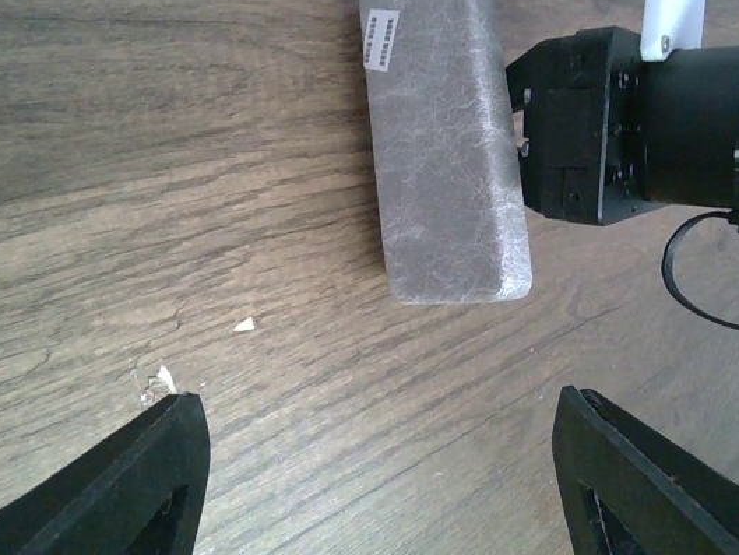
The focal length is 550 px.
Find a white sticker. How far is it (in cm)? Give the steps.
Location: (380, 30)
Edges: (374, 69), (383, 9)
Apparent size = sqrt((383 - 374)^2 + (69 - 9)^2) = 61 px
True size: about 2.6 cm
Depth = focal length * true size / apparent size = 550 * 2.6 / 61 = 23.4 cm
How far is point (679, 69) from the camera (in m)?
0.185
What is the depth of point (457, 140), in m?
0.212
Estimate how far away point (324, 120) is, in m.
0.263
